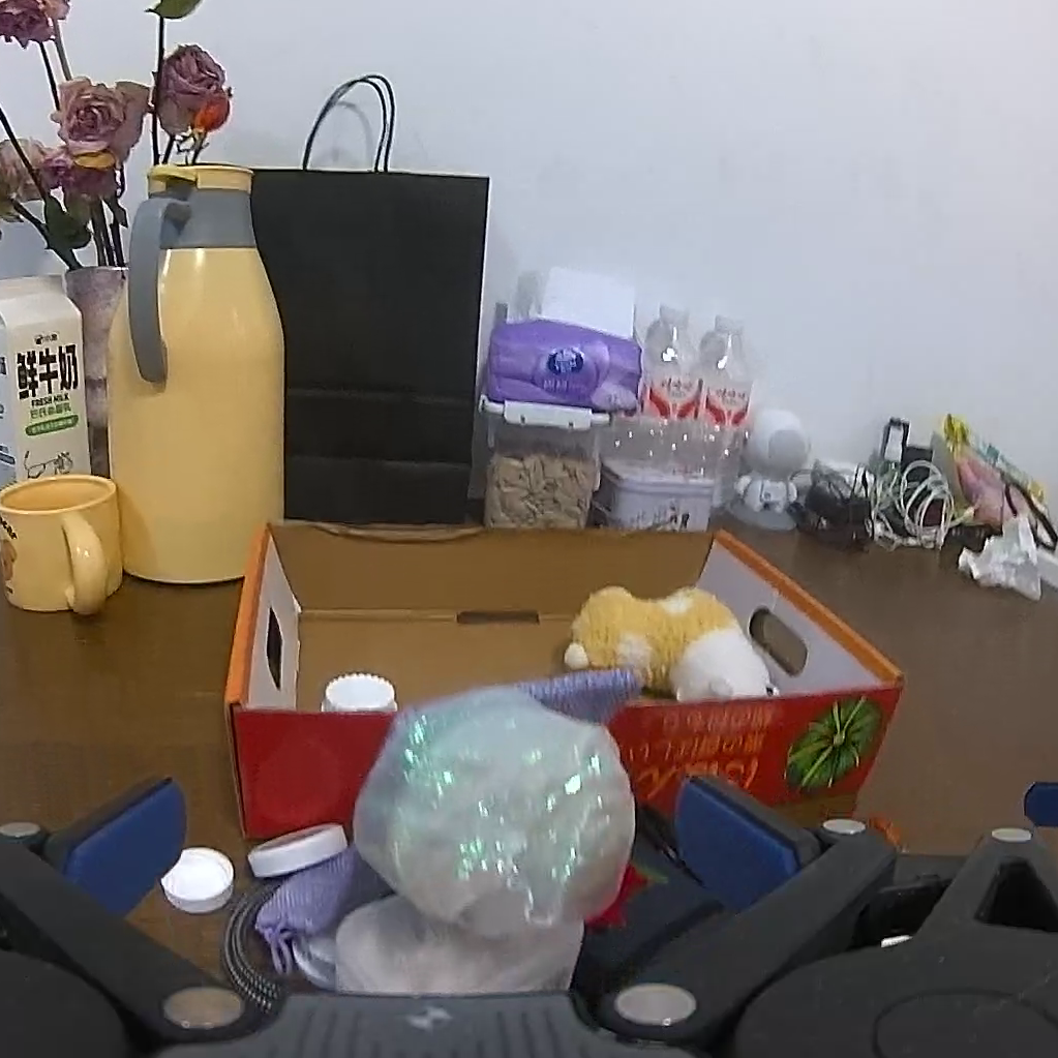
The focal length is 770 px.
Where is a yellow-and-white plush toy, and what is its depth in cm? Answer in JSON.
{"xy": [664, 641], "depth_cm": 43.3}
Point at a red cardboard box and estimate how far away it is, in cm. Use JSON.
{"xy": [748, 745], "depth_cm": 33.4}
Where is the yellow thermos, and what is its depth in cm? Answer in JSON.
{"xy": [193, 378], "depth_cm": 50.3}
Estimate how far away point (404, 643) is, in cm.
50.1
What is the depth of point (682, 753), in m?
0.330
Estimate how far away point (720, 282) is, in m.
0.761
